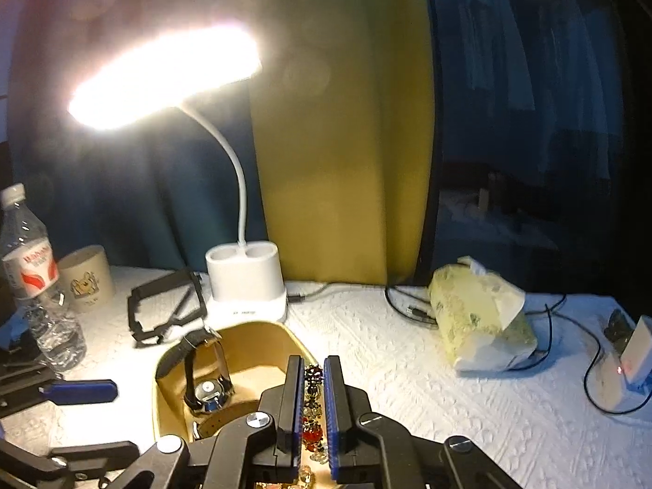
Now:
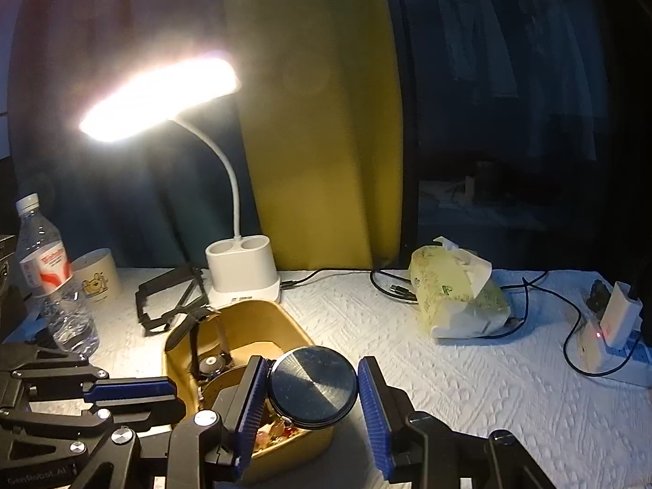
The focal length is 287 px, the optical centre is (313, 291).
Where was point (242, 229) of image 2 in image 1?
[247, 233]
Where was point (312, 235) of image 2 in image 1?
[324, 245]
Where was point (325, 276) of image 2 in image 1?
[335, 291]
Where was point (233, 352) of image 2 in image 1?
[233, 377]
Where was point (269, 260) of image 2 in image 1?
[276, 270]
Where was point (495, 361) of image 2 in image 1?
[518, 397]
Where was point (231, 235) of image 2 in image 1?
[234, 240]
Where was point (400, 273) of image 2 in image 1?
[416, 291]
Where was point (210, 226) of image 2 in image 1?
[212, 227]
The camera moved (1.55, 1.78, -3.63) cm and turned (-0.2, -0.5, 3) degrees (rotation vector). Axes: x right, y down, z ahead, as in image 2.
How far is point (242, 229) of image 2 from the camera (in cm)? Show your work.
Match in image 1: (247, 233)
Lens distortion: small
Without the rotation = (247, 233) rotated by (0.2, 0.5, -3) degrees = (247, 236)
Shift in y = 236 - 229 = 7 px, too small to triangulate
Depth by eye: about 45.0 cm
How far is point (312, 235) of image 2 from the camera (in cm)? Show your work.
Match in image 1: (324, 245)
Lens distortion: small
Without the rotation = (324, 245) rotated by (0.2, 0.5, -3) degrees = (324, 243)
Shift in x = 324 - 312 = 12 px
Pixels from centre = 324 - 313 = 11 px
Depth = (focal length * move right - pixels from centre * move ahead) / shift = (287 * 1.55 - 11 * (-3.63)) / 12 = (444.85 - (-39.93)) / 12 = 484.78 / 12 = 40.4 cm
